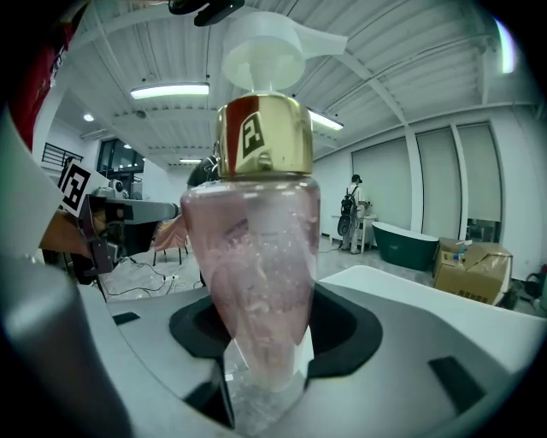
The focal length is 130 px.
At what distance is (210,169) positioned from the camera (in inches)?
40.67

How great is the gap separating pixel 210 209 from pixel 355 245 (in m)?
3.09

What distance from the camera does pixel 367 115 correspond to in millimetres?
2012

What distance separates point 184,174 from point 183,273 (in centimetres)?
474.5

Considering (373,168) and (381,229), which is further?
(373,168)

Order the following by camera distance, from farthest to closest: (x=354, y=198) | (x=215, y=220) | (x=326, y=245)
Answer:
1. (x=326, y=245)
2. (x=354, y=198)
3. (x=215, y=220)

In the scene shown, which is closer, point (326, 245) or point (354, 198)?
point (354, 198)

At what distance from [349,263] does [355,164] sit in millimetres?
2765

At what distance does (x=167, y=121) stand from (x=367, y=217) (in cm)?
512.6

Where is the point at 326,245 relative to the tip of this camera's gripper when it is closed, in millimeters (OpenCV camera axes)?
(1394, 678, 3090)

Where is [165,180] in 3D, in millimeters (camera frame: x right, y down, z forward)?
(-4666, -1597, 4479)

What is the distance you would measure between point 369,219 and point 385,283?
8.000 ft

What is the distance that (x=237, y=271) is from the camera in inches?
2.44

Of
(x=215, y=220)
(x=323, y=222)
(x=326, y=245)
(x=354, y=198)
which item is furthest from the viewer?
(x=323, y=222)

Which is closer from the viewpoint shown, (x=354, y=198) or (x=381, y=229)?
(x=381, y=229)

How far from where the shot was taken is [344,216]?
2.69m

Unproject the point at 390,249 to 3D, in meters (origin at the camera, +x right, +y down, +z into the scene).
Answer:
(2.158, 0.582, 1.882)

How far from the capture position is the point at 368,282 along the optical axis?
656 millimetres

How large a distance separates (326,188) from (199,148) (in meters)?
4.66

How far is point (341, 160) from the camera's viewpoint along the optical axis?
3.58 meters

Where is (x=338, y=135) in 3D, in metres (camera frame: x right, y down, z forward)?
(1.810, -2.328, 3.062)

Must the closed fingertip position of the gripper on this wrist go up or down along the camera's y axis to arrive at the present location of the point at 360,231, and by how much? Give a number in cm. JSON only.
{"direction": "down", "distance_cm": 24.6}

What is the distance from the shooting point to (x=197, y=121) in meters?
2.37

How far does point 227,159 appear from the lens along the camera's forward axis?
61mm

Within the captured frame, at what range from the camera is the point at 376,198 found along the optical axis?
8.805 ft

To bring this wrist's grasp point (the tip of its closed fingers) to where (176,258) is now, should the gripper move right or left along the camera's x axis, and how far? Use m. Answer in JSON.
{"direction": "left", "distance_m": 1.940}

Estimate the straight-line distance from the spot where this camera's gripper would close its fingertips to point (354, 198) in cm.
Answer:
306.7
